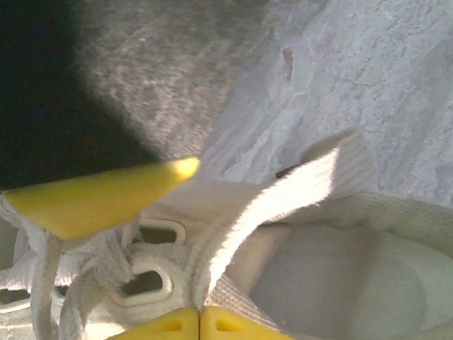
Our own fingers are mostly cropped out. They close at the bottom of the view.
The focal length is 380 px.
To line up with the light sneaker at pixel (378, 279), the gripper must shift right.
